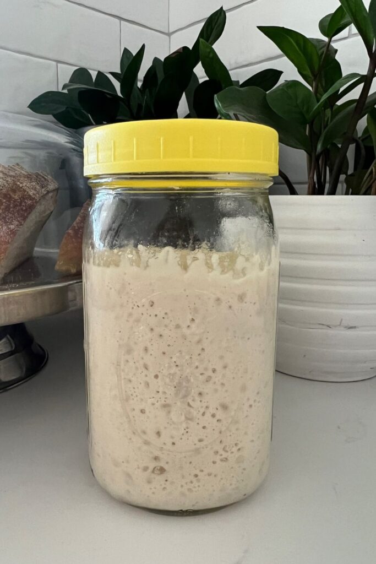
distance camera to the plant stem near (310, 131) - 47.6 cm.
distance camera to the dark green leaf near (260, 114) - 46.0 cm.
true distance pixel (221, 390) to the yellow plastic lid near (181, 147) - 11.3 cm.
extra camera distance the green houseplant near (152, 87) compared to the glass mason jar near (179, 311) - 21.8 cm.
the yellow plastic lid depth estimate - 32.6 cm.
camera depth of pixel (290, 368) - 50.2 cm.
